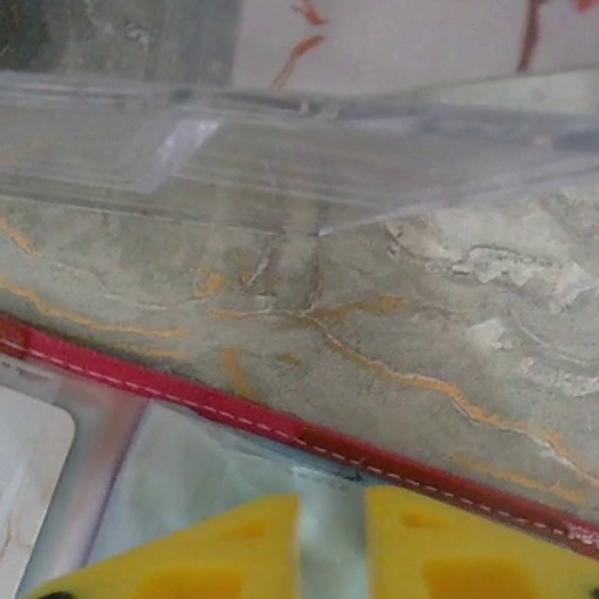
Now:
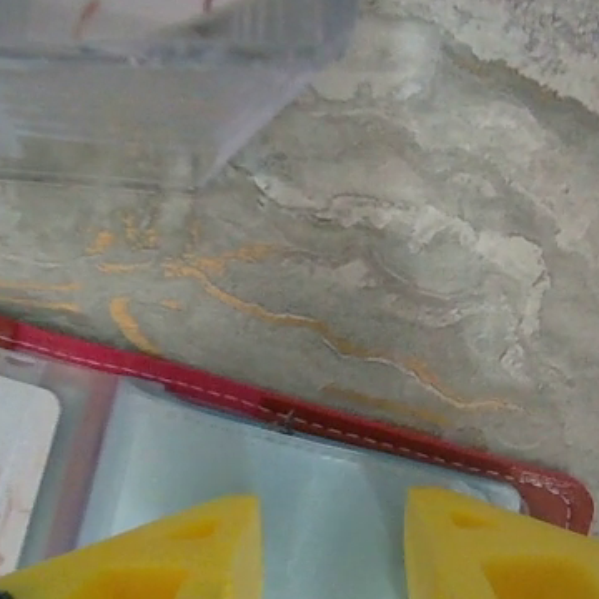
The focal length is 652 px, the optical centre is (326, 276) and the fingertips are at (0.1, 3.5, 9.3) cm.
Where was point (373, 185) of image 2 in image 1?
[514, 238]
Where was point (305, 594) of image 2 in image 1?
out of view
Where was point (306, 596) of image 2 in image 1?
out of view
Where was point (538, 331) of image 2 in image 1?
out of view
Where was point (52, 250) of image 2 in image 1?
[157, 291]
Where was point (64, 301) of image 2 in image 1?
[168, 349]
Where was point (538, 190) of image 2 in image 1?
out of view
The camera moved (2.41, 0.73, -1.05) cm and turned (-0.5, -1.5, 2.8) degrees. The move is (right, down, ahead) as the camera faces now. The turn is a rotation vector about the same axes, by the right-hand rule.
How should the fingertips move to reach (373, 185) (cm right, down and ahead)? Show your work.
Same point in image 1: (514, 238)
Lens distortion: small
Corrected for the turn = (514, 238) rotated by (0.5, 1.5, -2.8) degrees = (531, 222)
Parallax in x = 531 − 373 = 158 px
Pixels from centre = 531 − 326 = 205 px
Depth = (focal length × move right − pixels from centre × move ahead) ÷ parallax = (652 × 2.41 − 205 × (-1.05)) ÷ 158 = (1571.32 − (-215.25)) ÷ 158 = 1786.57 ÷ 158 = 11.3 cm
Right of the camera = (x − centre x) × depth ÷ focal length = (373 − 326) × 11.3 ÷ 652 = 0.8 cm
Down from the camera = (y − centre y) × depth ÷ focal length = (185 − 276) × 11.3 ÷ 652 = -1.6 cm
From the fingertips = (right, down, depth) − fingertips = (0.8, -1.6, 11.3) − (0.1, 3.5, 9.3) = (0.7, -5.1, 2.0) cm
Between the fingers? no
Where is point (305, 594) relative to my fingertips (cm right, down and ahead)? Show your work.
Same point in image 1: out of view, so can't triangulate
Depth by eye ≈ 10.6 cm
Right of the camera = (x − centre x) × depth ÷ focal length = (305 − 326) × 10.6 ÷ 652 = -0.3 cm
Down from the camera = (y − centre y) × depth ÷ focal length = (594 − 276) × 10.6 ÷ 652 = 5.2 cm
From the fingertips = (right, down, depth) − fingertips = (-0.3, 5.2, 10.6) − (0.1, 3.5, 9.3) = (-0.4, 1.7, 1.3) cm
Between the fingers? no
